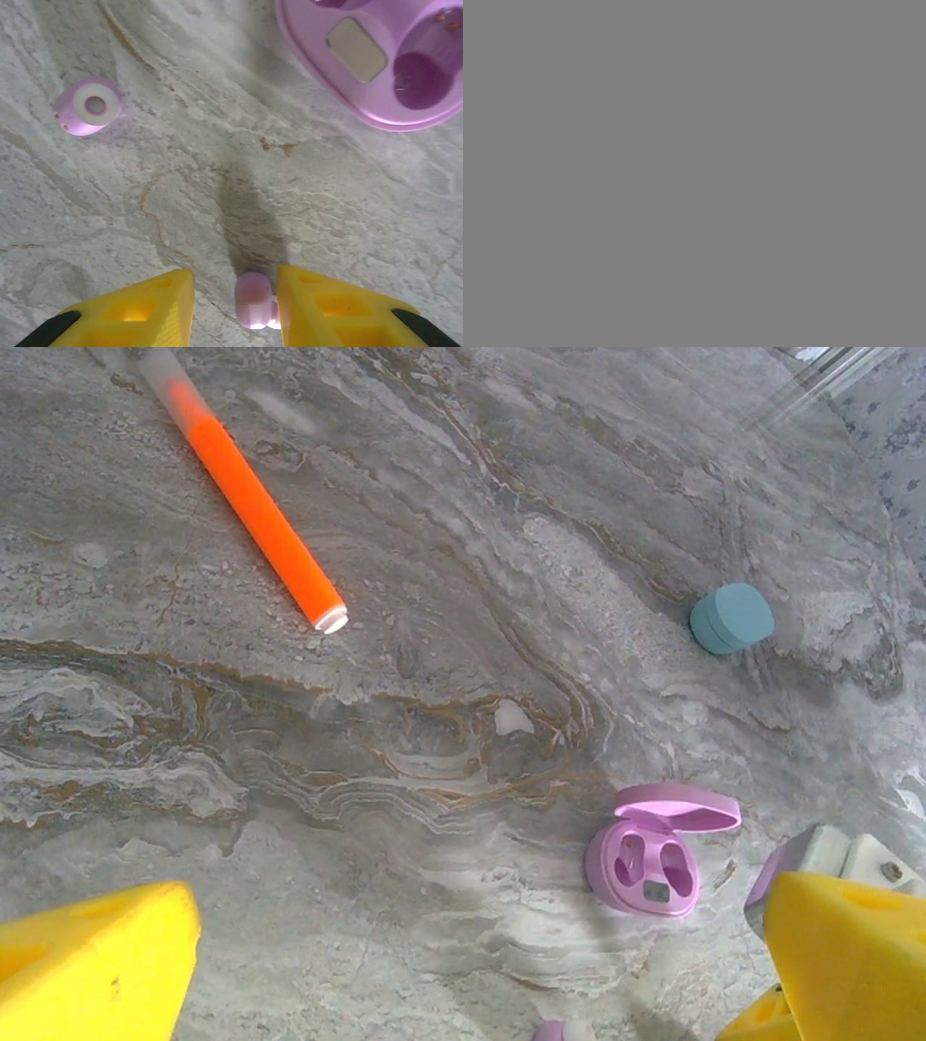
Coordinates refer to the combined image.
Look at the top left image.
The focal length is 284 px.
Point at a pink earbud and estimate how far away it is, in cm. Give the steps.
Location: (253, 300)
Opposite edges: (254, 272), (258, 329)
Size in the image = √((258 - 254)² + (329 - 272)²) = 57 px
Physical size ≈ 2.0 cm
Depth = focal length × physical size / size in the image = 284 × 2.0 / 57 = 10.0 cm
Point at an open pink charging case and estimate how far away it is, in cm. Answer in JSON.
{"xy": [383, 65], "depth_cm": 6.8}
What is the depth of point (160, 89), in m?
0.093
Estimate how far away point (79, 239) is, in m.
0.115
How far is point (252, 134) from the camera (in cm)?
9.5
